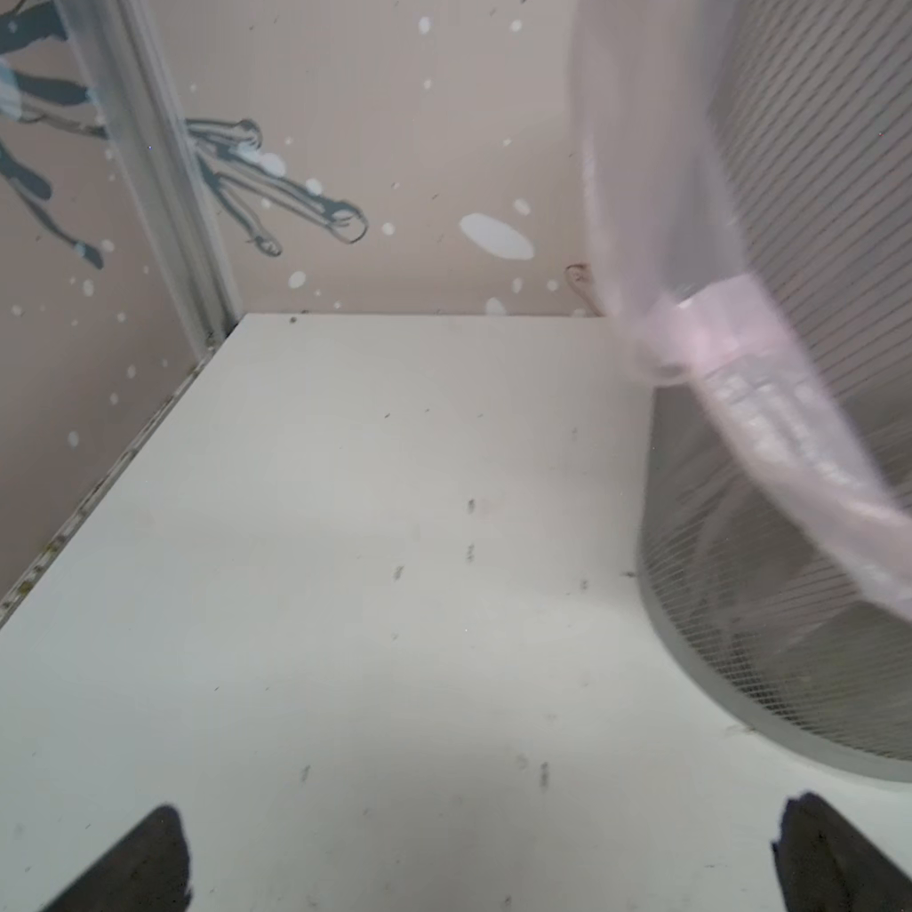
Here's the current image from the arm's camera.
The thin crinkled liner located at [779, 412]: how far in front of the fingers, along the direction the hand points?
6 cm
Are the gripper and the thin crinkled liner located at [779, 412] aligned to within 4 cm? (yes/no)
No
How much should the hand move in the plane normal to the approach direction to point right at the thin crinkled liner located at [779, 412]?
Right: 7 cm / up: 4 cm
